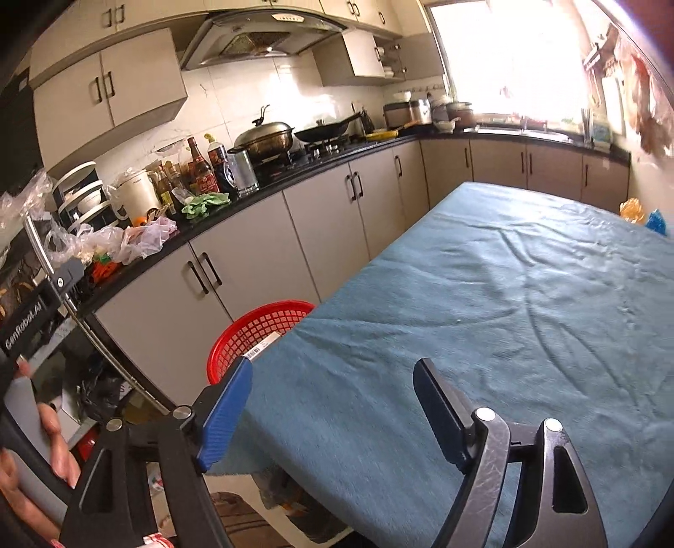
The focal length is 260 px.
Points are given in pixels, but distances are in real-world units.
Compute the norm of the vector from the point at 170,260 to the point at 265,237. 0.357 meters
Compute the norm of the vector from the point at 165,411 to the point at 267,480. 0.793 meters
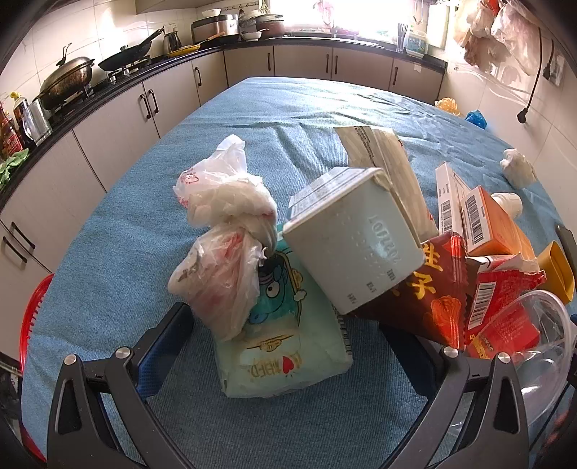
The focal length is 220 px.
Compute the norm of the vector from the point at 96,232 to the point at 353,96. 0.416 meters
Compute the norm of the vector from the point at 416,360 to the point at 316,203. 0.073 meters
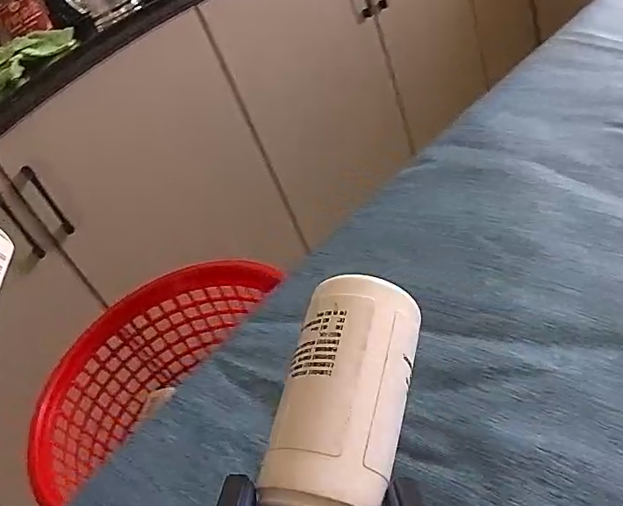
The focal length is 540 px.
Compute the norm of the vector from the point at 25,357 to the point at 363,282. 0.782 meters
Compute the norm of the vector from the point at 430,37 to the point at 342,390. 1.277 meters
